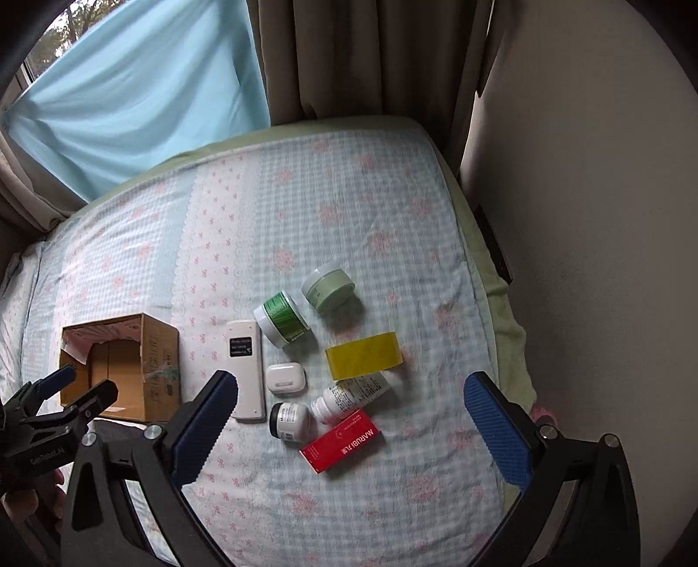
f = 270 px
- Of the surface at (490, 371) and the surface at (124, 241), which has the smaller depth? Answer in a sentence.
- Out of the surface at (490, 371) and the surface at (124, 241), closest to the camera is the surface at (490, 371).
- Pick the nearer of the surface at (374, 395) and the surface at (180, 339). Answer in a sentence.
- Between the surface at (180, 339) and the surface at (374, 395), the nearer to the camera turns out to be the surface at (374, 395).
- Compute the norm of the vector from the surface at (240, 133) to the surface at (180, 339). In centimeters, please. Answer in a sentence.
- The surface at (180, 339) lies at a distance from the surface at (240, 133) of about 61.8 cm.
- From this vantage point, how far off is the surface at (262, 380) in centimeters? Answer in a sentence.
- The distance between the lens and the surface at (262, 380) is 37.6 cm.
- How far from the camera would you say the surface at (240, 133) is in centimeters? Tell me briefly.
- The depth of the surface at (240, 133) is 64.6 cm.
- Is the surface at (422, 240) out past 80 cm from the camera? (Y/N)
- N
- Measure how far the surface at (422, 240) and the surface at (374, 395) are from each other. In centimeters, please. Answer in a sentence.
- The actual distance between the surface at (422, 240) and the surface at (374, 395) is close to 25.7 cm.
